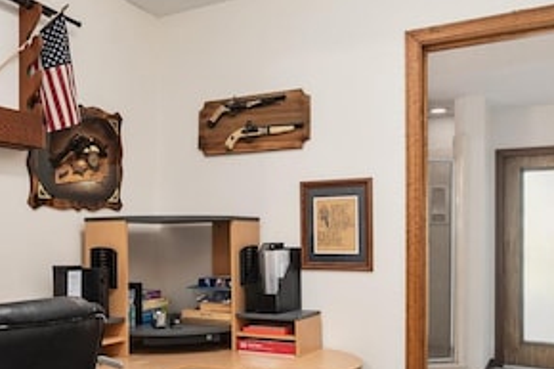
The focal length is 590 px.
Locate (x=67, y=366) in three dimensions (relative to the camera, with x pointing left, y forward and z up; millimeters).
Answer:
(563, 1491, -488)

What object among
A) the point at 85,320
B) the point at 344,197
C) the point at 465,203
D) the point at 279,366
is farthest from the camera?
the point at 465,203

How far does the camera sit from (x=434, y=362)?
5.11 metres

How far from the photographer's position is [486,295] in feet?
17.9

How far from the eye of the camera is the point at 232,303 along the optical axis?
2658 millimetres

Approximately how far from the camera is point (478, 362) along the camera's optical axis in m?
5.13

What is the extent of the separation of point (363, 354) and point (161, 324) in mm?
948

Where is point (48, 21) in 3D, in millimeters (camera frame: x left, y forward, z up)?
(983, 2494, 689)

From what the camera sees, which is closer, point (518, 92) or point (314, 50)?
point (314, 50)

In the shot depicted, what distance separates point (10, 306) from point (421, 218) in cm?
184

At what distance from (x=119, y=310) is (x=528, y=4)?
2.12 m

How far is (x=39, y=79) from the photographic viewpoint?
8.01 feet

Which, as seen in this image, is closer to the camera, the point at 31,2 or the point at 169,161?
the point at 31,2

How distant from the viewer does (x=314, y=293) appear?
2.84 m

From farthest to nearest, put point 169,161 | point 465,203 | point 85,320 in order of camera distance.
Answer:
point 465,203, point 169,161, point 85,320

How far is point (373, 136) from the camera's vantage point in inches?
110

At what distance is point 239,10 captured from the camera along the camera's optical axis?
3.18 m

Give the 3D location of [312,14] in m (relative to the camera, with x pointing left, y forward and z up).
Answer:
(-0.16, 2.99, 0.81)

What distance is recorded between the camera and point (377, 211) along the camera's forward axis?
274 centimetres

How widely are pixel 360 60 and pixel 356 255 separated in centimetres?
90

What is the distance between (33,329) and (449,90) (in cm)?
440

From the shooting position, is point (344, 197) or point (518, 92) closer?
point (344, 197)

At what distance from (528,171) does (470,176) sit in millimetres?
846
